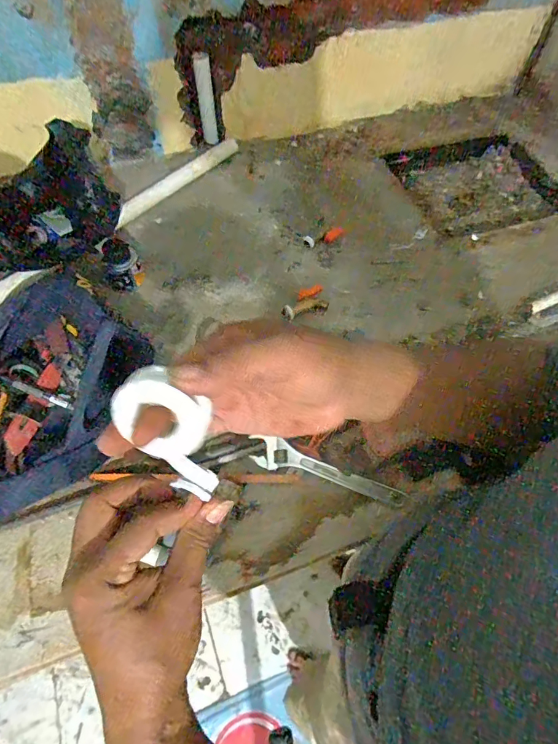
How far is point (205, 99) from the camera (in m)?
0.878
